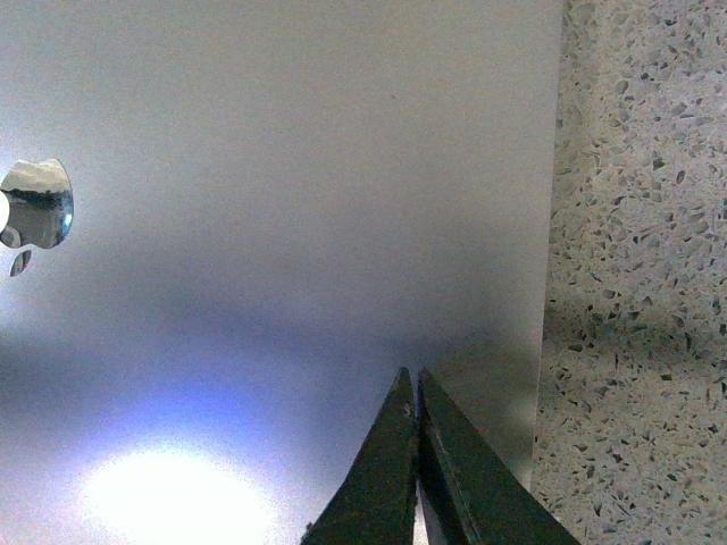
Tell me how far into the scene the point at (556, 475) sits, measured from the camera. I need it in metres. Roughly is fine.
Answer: Around 0.12 meters.
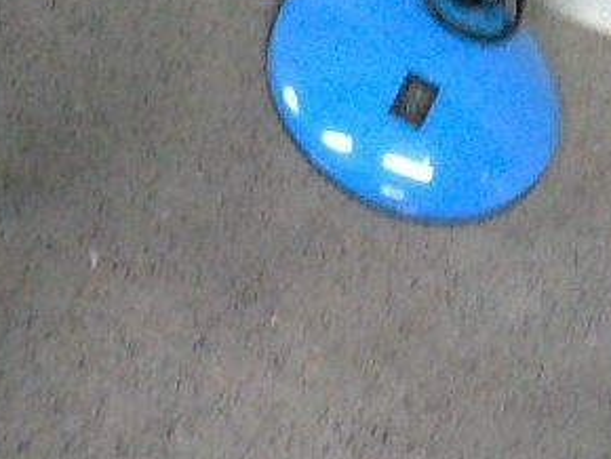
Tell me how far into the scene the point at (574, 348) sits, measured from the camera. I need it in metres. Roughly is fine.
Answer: Around 0.35 meters.
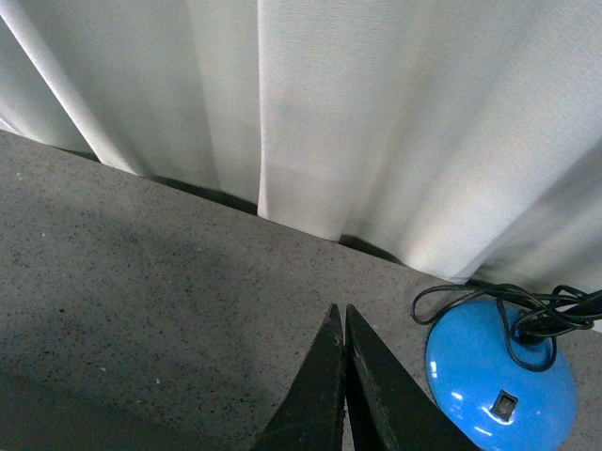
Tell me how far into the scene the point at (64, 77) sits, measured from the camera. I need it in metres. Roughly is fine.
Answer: Around 0.31 meters.
